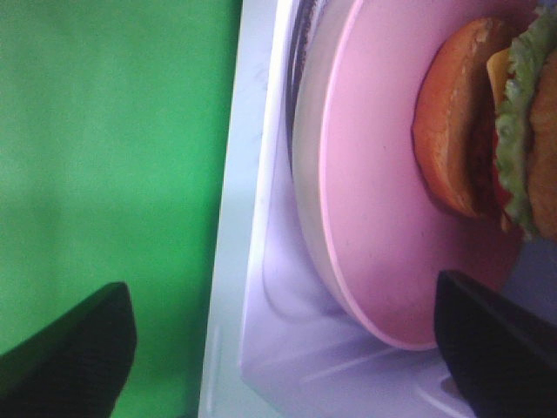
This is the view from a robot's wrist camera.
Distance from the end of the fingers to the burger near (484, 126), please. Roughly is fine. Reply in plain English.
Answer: Distance from the claw tips to the burger near (484, 126) is estimated at 6 inches.
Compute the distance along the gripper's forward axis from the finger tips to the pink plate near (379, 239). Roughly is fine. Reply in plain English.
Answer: The remaining forward travel before the fingers are even with the pink plate near (379, 239) is 4 inches.
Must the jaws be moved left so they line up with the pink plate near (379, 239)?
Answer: No.
